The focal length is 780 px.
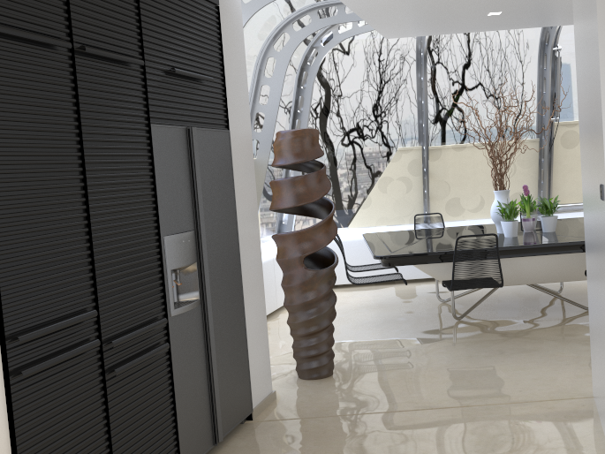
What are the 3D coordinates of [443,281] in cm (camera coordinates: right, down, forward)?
(125, 48, 689)

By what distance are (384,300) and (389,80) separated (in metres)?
2.86

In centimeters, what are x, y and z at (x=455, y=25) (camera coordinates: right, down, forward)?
(156, -207, 796)

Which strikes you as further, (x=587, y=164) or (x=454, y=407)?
(x=454, y=407)

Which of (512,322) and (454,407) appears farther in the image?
(512,322)

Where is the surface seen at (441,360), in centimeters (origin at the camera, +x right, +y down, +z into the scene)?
(106, 103, 597)

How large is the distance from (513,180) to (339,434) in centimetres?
653

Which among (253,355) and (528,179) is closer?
(253,355)

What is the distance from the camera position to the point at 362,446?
427cm

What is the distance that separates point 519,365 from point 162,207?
10.1ft

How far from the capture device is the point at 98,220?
332cm

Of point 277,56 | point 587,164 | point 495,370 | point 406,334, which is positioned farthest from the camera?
point 277,56

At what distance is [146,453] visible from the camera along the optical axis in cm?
359

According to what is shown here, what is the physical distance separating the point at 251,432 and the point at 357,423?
0.63m

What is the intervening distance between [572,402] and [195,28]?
3.14 meters

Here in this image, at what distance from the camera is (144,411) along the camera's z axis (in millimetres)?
3600

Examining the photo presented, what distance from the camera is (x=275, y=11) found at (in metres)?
7.79

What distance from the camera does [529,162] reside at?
10.1 metres

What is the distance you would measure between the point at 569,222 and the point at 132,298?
6.18 metres

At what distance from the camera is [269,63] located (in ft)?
28.5

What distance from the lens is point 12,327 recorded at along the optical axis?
2.76m

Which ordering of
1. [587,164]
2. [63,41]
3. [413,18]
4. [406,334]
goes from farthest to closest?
[413,18], [406,334], [587,164], [63,41]

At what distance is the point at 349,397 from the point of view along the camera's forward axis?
520cm
